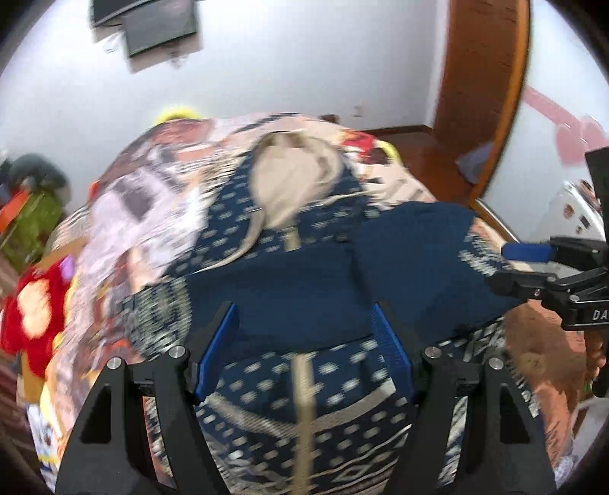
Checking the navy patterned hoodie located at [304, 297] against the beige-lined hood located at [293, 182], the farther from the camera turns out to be the beige-lined hood.
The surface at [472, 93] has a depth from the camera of 122.9 centimeters.
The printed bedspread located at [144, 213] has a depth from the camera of 42.8 centimeters.
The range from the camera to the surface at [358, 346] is 22.6 centimeters.
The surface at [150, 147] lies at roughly 51.9 centimeters from the camera.
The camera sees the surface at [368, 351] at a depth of 22.0 centimeters.
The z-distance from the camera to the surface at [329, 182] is 34.8 centimeters.
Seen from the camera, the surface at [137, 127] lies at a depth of 99.4 centimeters.
